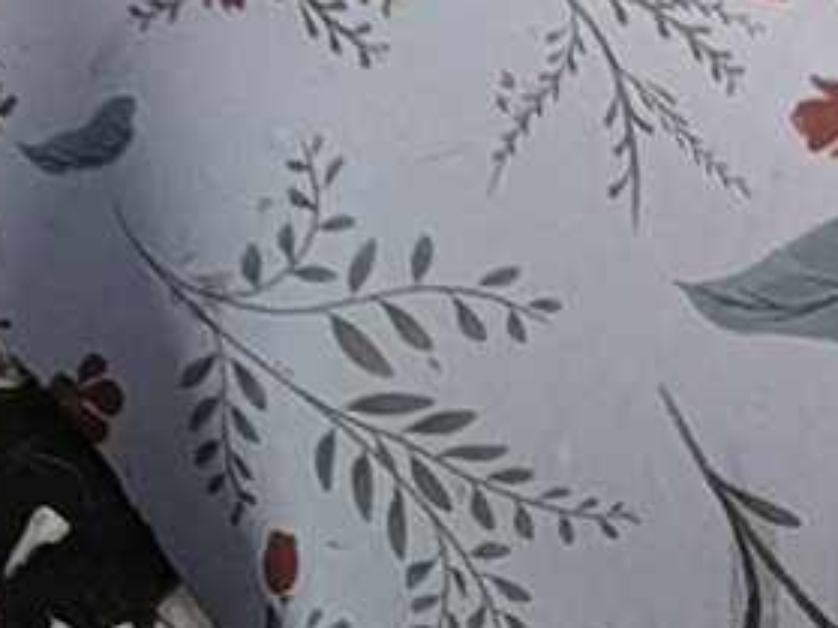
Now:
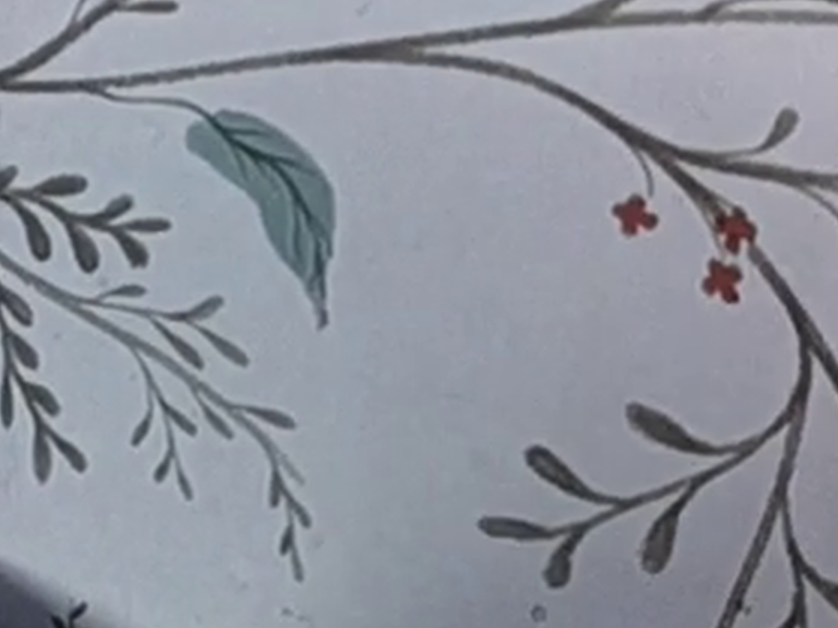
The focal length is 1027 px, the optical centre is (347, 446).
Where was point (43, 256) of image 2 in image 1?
out of view
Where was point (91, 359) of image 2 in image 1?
out of view
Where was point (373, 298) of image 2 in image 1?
out of view
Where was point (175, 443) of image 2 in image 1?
out of view
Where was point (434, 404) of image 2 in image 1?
out of view
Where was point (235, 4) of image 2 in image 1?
out of view
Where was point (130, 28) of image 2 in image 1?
out of view
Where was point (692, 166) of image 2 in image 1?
out of view
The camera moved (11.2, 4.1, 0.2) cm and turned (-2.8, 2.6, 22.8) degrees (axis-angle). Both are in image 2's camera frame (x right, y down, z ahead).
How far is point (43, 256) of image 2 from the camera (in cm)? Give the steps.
Match in image 1: out of view, so can't triangulate
Depth ≈ 12.2 cm
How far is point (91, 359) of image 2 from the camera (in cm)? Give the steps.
Match in image 1: out of view, so can't triangulate
Depth ≈ 12.1 cm
